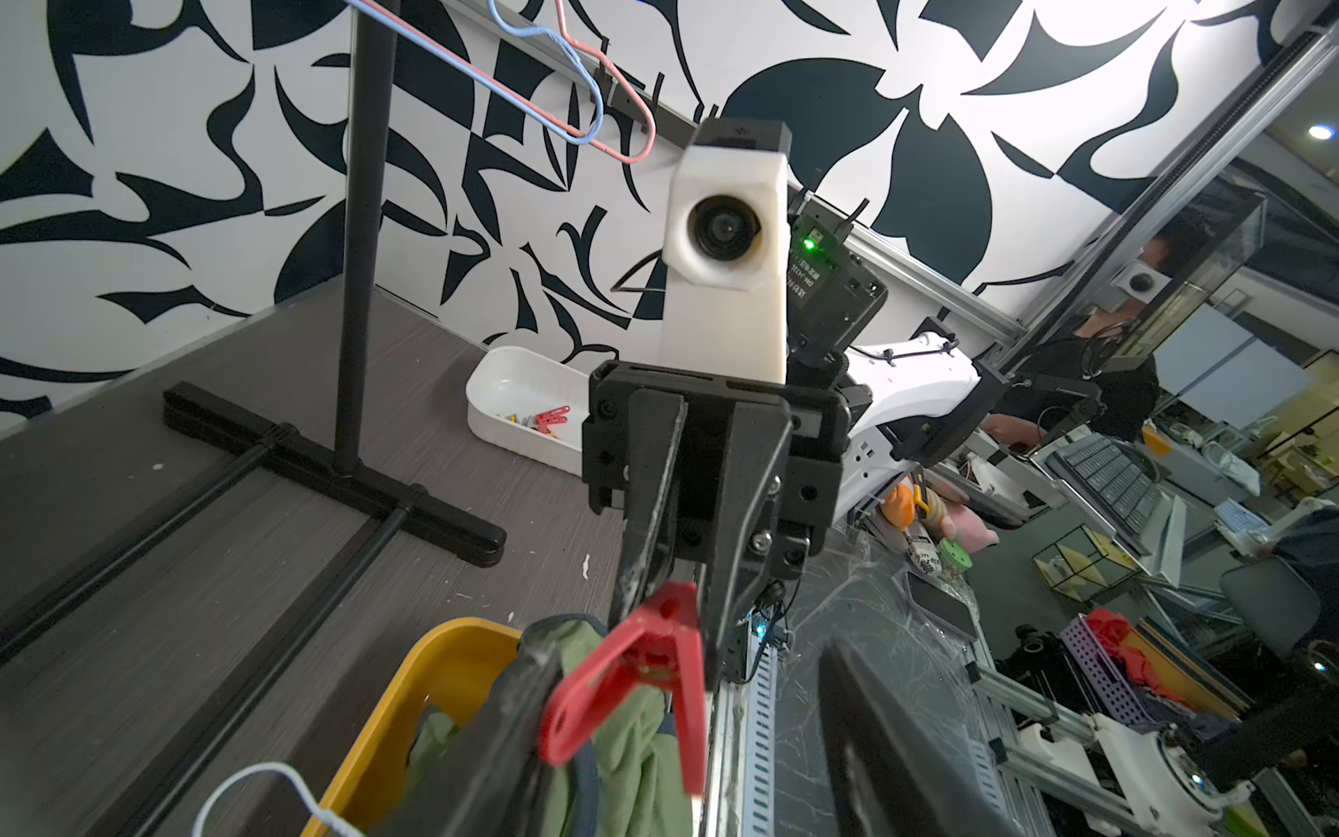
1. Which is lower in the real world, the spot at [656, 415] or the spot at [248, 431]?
The spot at [248, 431]
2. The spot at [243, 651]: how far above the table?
0.000 meters
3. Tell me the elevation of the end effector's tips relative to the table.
0.456 meters
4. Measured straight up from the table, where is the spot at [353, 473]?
0.039 meters
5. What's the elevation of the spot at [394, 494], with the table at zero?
0.038 meters
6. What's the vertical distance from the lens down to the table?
0.545 meters
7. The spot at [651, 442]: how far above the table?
0.453 meters
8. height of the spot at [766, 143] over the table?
0.530 meters
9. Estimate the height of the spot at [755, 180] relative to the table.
0.522 meters
